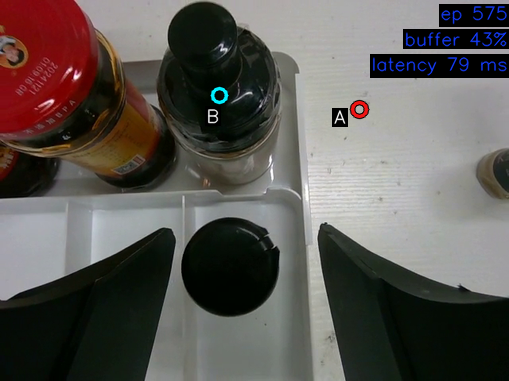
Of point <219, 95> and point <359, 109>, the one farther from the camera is point <359, 109>.
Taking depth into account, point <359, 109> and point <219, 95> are 6.3 inches apart.
